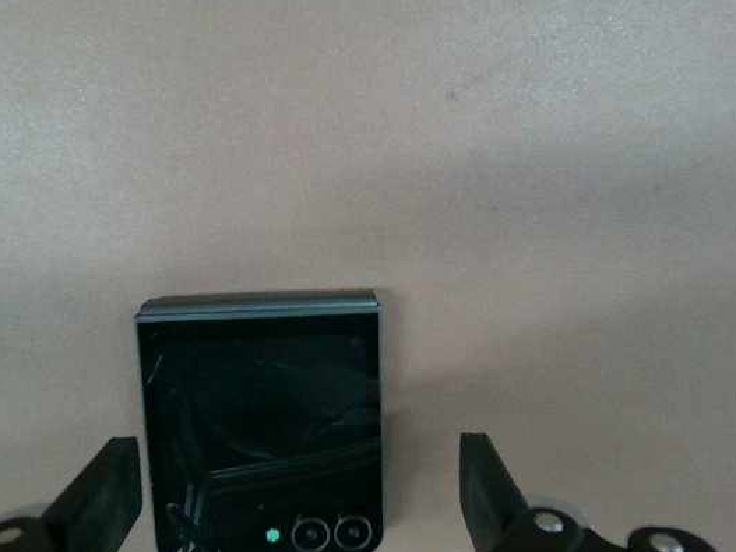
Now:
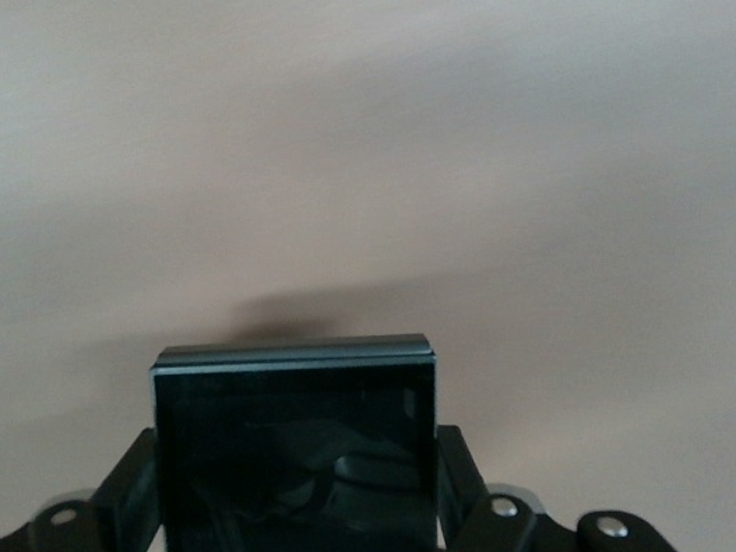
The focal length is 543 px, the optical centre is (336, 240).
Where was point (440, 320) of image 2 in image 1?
[644, 259]
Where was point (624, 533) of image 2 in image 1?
on the gripper
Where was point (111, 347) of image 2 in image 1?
[294, 255]
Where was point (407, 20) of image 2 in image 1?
out of view
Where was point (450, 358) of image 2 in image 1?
[653, 305]
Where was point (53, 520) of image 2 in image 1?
on the gripper
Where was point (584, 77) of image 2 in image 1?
out of view
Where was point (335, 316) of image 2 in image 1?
[530, 242]
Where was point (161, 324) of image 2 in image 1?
[347, 235]
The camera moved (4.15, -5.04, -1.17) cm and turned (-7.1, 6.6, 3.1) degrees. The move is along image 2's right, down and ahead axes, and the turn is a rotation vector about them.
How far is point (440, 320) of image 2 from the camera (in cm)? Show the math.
In image 1: (644, 259)
Lens distortion: small
Without the rotation = (644, 259) rotated by (7.1, -6.6, -3.1) degrees = (566, 178)
Disparity in y = 178 - 320 = -142 px
Pixels from centre = 178 - 240 = -62 px
Depth = (focal length * move down - pixels from centre * move ahead) / disparity = (543 * (-5.04) - (-62) * (-1.17)) / (-142) = (-2736.72 - 72.54) / (-142) = -2809.26 / (-142) = 19.8 cm
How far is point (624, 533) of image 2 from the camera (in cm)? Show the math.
In image 1: it moves with the camera, so can't triangulate
Depth: about 9.7 cm
